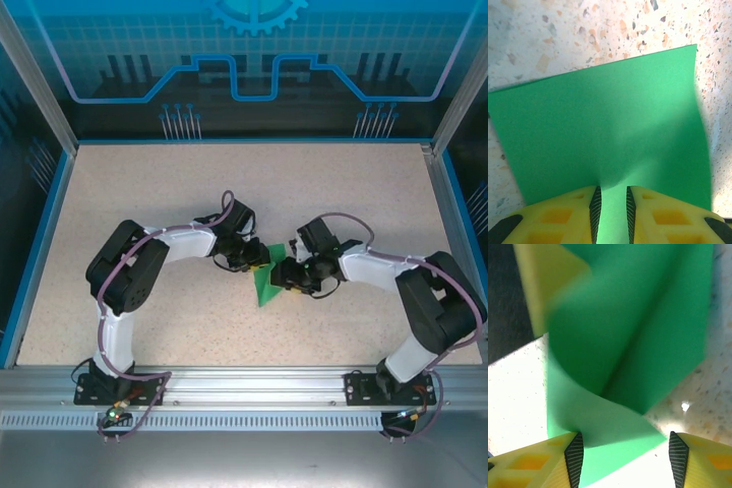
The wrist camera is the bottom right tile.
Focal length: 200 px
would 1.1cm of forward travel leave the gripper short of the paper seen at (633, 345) Yes
